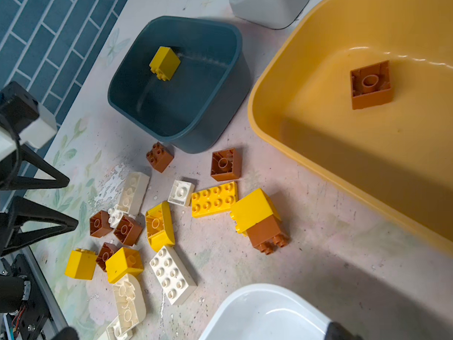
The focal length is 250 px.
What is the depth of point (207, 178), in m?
0.348
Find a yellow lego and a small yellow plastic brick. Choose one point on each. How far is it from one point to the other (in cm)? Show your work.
Yellow lego: at (164, 63), depth ~ 43.8 cm
Small yellow plastic brick: at (214, 200), depth ~ 31.4 cm
Offset in the image plane ~ 23.6 cm
Depth offset = 43.8 - 31.4 = 12.4 cm
Straight-line distance = sqrt(offset in the image plane**2 + depth offset**2) = sqrt(23.6**2 + 12.4**2) = 26.7 cm
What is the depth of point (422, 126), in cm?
22.7
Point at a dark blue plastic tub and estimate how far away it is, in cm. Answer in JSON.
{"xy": [184, 109], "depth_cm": 41.1}
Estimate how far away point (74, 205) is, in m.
0.518
